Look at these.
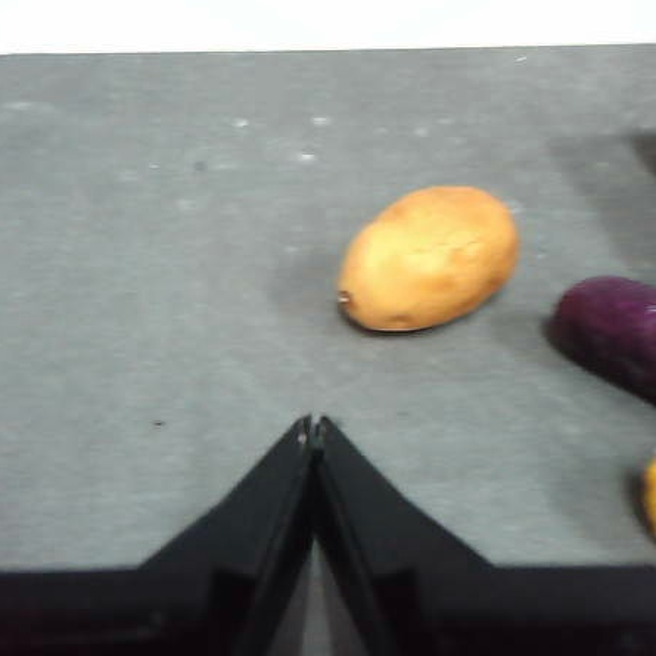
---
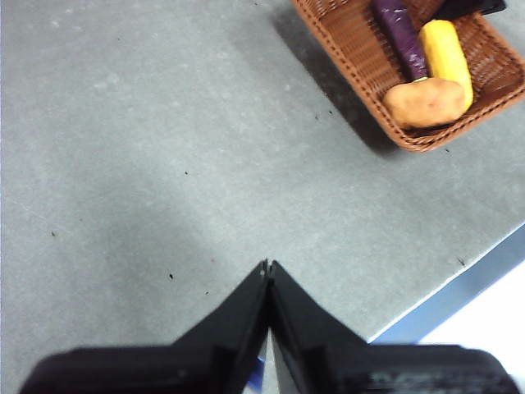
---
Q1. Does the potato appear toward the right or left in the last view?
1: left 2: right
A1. 2: right

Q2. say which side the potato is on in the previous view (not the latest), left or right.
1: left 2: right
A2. 2: right

